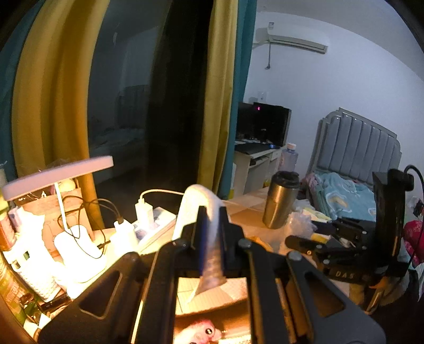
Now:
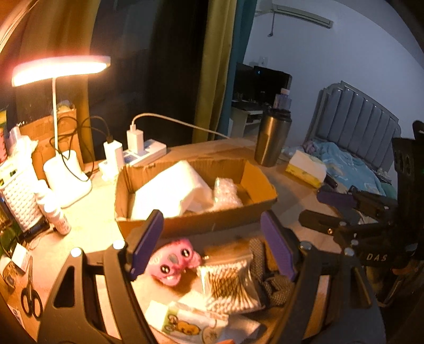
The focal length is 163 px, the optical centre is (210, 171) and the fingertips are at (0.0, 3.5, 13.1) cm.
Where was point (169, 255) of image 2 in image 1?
[195, 334]
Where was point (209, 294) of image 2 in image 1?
out of view
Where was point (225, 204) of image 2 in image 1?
[238, 284]
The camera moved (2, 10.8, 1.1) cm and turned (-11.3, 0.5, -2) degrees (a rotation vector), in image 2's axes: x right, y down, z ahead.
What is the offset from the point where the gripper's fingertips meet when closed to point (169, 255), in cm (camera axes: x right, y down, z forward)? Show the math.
Same point in image 1: (195, 334)
Lens distortion: too large to triangulate
Depth by eye: about 18.4 cm
Right of the camera: about -5.3 cm
Down from the camera: about 10.9 cm
From the fingertips = (right, down, depth) - fingertips = (-5.3, 10.9, 18.4) - (0.0, 3.5, 13.1) = (-5.3, 7.4, 5.3) cm
Would closing now pinch that exact spot? no
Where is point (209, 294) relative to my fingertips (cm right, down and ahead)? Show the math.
Same point in image 1: out of view, so can't triangulate
Depth by eye: about 15.0 cm
Right of the camera: about -0.2 cm
Down from the camera: about 14.4 cm
From the fingertips = (right, down, depth) - fingertips = (-0.2, 14.4, 15.0) - (0.0, 3.5, 13.1) = (-0.2, 10.9, 1.9) cm
Would closing now pinch that exact spot? no
